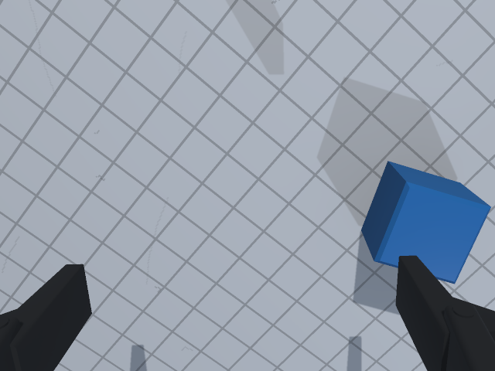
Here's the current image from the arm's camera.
<question>The cube at [423, 220]: left or right of the hand?</question>
<answer>right</answer>
<question>Determine whether the gripper is lined up with point [181, 328] to a tolerance of 4 centimetres.</question>
<answer>no</answer>
<question>How would you describe where point [363, 21] is, relative to the fingers, on all three gripper axes in cm? Number only. Count right and down and forward as positive.</question>
<answer>+4.3, -7.6, +6.0</answer>
<question>Give the along-axis distance from the fingertip plane to the cube at [423, 220]. (in cm) Number only.</question>
<answer>2.7</answer>
<question>How far is it from the fingertips to point [492, 94] in cm? Number only.</question>
<answer>12.2</answer>
